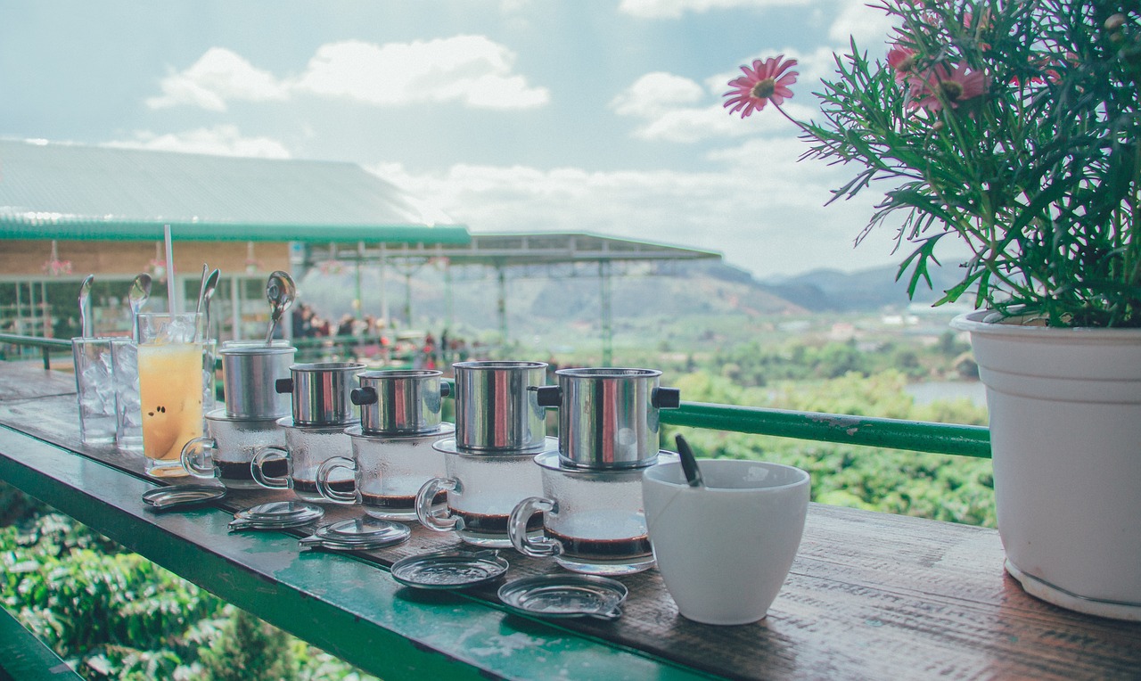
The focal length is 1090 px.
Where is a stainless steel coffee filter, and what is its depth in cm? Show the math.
Pixel: (608, 415)
Endpoints: (541, 403), (677, 405)
Apparent span = sqrt((677 - 541)^2 + (405 - 403)^2) = 136 px
Physical span: about 8.5 cm
Depth = focal length * physical span / apparent span = 1090 * 8.5 / 136 = 68.1 cm
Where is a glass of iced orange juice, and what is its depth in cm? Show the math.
Pixel: (169, 388)
Endpoints: (167, 477), (171, 315)
Apparent span = sqrt((171 - 167)^2 + (477 - 315)^2) = 162 px
Physical span: about 15.5 cm
Depth = focal length * physical span / apparent span = 1090 * 15.5 / 162 = 104.3 cm
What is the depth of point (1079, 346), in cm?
59.1
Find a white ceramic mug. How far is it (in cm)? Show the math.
Pixel: (726, 535)
Endpoints: (696, 620), (751, 461)
Apparent span = sqrt((751 - 696)^2 + (620 - 461)^2) = 168 px
Physical span: about 9.1 cm
Depth = focal length * physical span / apparent span = 1090 * 9.1 / 168 = 59.0 cm
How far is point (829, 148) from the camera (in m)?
0.678
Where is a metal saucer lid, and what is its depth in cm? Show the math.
Pixel: (565, 595)
Endpoints: (499, 594), (626, 598)
Apparent span = sqrt((626 - 499)^2 + (598 - 594)^2) = 127 px
Physical span: about 7.4 cm
Depth = focal length * physical span / apparent span = 1090 * 7.4 / 127 = 63.5 cm
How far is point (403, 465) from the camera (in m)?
0.820
